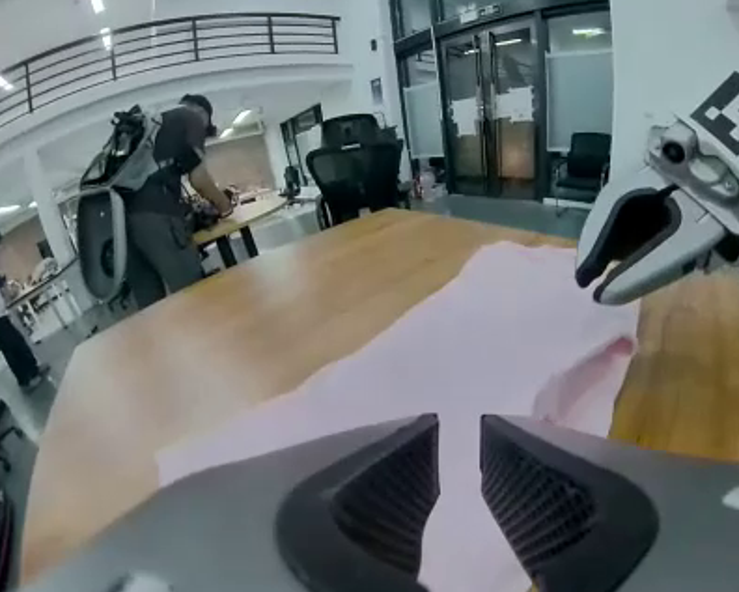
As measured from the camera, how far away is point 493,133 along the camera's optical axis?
3.367 meters

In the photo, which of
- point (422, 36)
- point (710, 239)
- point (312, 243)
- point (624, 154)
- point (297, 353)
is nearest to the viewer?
point (710, 239)

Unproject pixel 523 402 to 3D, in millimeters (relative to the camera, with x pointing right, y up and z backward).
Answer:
(132, -98, -218)

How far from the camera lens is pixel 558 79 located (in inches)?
91.84

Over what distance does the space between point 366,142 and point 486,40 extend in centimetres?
332.6

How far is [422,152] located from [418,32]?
2.017m

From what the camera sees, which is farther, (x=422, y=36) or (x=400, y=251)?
(x=422, y=36)

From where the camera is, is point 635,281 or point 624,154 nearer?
point 635,281

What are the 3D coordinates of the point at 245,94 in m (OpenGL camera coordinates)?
(-2.398, 3.451, -4.394)

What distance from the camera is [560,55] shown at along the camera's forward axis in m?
2.166

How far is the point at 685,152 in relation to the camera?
0.313 ft

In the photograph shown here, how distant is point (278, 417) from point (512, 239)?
0.531 metres

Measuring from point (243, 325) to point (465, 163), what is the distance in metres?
4.446

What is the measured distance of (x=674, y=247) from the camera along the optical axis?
0.110 metres

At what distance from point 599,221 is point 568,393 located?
0.516ft

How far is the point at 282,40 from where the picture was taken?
13.074 ft

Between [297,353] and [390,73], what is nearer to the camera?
[297,353]

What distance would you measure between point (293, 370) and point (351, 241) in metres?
0.448

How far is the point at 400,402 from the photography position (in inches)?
10.26

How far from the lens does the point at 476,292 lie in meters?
0.387

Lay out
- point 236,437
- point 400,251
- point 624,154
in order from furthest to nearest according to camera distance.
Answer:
point 624,154 > point 400,251 > point 236,437

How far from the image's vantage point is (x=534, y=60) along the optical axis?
241.3 centimetres

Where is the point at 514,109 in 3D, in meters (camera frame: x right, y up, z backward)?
(1.785, 2.526, -2.955)
